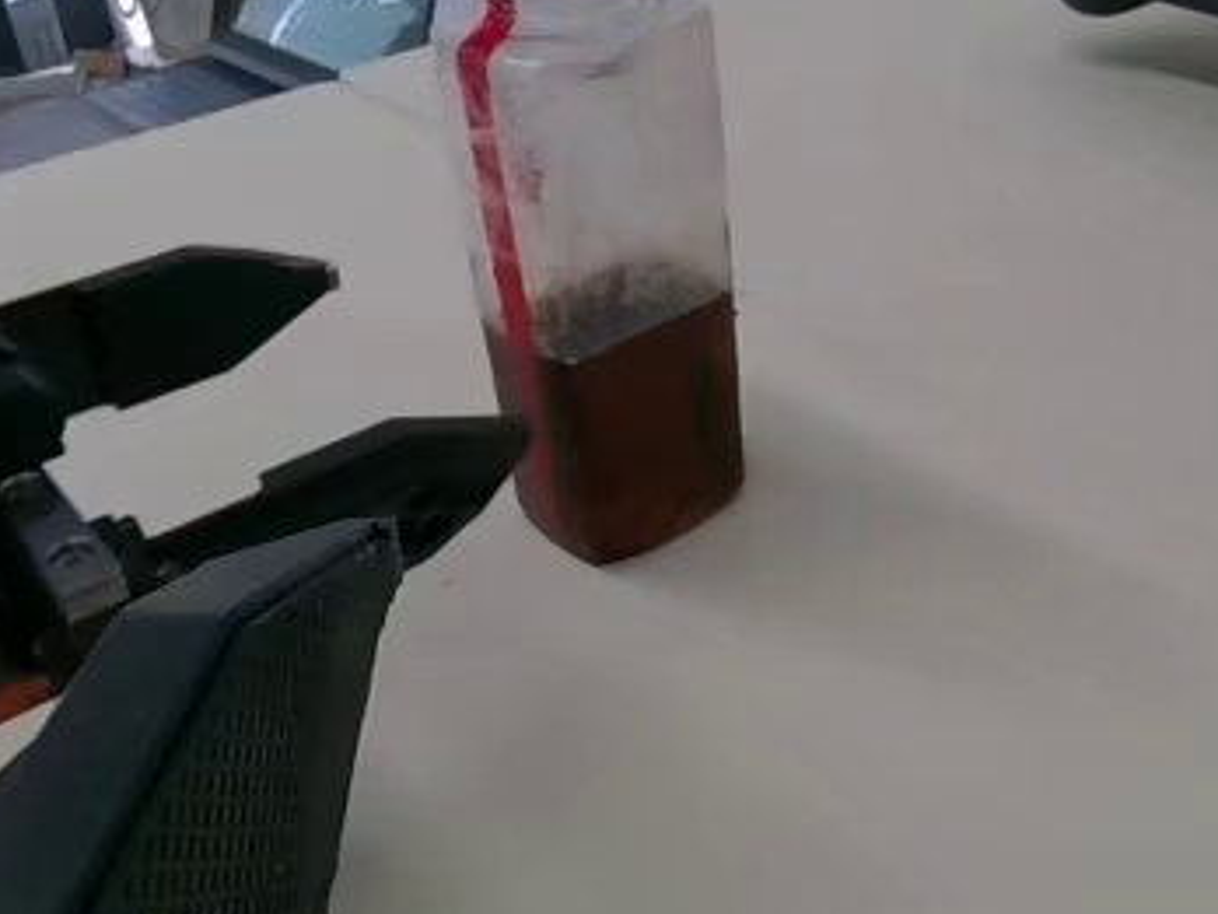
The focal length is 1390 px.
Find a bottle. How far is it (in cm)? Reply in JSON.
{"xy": [586, 99], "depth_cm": 30.7}
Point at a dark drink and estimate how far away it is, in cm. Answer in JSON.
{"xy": [631, 464], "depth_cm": 34.5}
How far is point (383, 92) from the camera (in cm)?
68.0
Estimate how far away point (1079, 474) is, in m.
0.37
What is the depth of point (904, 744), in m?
0.29
